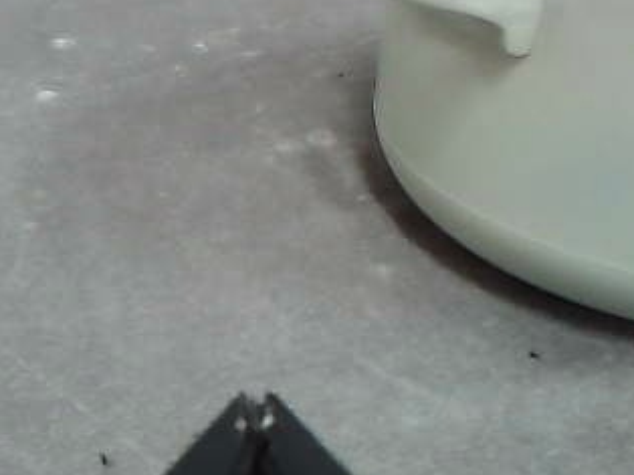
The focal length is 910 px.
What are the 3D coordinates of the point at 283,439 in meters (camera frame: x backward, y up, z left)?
(-0.114, -0.025, 0.004)

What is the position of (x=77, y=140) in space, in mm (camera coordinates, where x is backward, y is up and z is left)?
(-433, 47, 115)

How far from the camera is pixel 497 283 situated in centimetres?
34.8

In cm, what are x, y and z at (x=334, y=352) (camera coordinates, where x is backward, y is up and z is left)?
(-31.2, -3.9, -0.6)

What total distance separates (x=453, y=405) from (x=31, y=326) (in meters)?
0.147

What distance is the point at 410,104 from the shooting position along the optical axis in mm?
341

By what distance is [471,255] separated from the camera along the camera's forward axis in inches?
14.29

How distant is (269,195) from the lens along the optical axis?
0.397m

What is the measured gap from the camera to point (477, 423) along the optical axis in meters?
0.288

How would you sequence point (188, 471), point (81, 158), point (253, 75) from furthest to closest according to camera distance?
point (253, 75) → point (81, 158) → point (188, 471)

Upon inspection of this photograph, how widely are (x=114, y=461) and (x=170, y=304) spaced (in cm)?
7.6

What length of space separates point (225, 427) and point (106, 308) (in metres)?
0.218

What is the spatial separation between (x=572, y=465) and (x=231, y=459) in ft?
0.632

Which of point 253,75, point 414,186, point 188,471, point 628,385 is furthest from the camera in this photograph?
point 253,75

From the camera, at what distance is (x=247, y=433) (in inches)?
4.53

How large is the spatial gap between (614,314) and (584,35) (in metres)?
0.100

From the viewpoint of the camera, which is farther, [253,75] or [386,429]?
[253,75]

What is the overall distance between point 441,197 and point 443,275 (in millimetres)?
33

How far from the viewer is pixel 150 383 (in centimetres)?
29.5

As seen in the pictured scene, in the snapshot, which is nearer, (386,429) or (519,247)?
(386,429)

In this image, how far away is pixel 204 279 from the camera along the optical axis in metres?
0.343

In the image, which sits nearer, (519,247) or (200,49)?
(519,247)

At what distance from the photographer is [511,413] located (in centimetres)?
29.2
